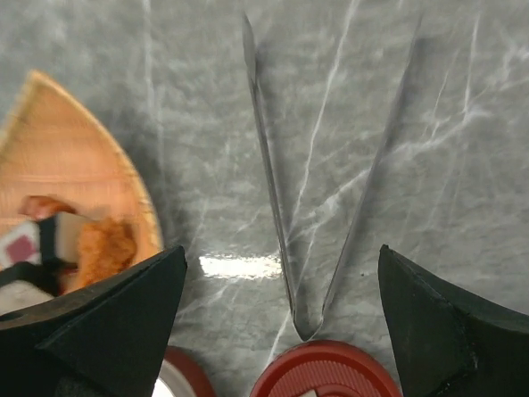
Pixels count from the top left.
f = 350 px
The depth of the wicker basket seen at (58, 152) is 30.5 cm.
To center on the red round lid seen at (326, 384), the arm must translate right.
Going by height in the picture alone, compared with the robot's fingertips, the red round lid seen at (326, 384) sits lower.
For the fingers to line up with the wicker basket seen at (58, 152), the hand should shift 20.1 cm left.
